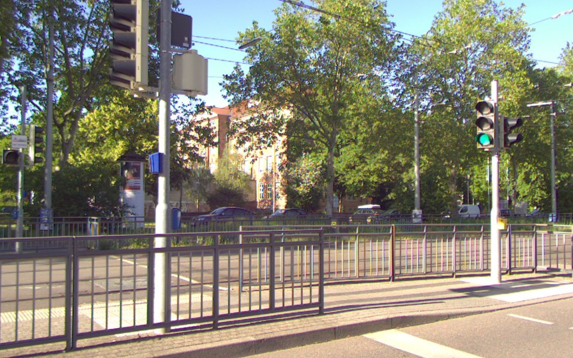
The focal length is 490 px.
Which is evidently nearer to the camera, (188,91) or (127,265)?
(188,91)

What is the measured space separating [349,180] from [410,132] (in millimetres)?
20805

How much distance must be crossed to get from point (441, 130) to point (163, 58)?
36143 millimetres

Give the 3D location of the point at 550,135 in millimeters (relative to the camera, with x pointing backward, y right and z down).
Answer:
(-47838, 24265, -3846)

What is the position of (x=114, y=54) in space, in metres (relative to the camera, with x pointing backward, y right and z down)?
(-4.93, -1.79, -1.25)

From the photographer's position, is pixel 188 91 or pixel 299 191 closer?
pixel 188 91

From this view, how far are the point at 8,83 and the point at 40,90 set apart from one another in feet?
6.38

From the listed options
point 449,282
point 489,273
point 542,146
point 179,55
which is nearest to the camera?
point 179,55

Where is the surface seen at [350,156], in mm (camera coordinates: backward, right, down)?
(-58718, 7385, -2483)

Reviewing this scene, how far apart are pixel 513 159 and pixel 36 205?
46.8 m

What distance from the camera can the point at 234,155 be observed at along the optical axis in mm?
74112

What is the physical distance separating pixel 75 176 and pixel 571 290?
64.1 ft

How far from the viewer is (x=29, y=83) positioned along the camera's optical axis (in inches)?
897

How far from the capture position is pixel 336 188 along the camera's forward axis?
6435 cm

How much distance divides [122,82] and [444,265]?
7669 mm

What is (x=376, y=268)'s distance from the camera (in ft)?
31.4

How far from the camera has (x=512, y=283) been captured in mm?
8344

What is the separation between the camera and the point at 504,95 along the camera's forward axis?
38.8 metres

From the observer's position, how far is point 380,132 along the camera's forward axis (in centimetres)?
4622

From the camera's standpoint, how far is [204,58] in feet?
16.9

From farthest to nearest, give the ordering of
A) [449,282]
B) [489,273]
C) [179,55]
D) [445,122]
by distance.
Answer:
[445,122]
[489,273]
[449,282]
[179,55]

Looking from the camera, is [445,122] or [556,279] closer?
[556,279]

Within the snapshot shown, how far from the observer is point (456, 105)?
39369mm
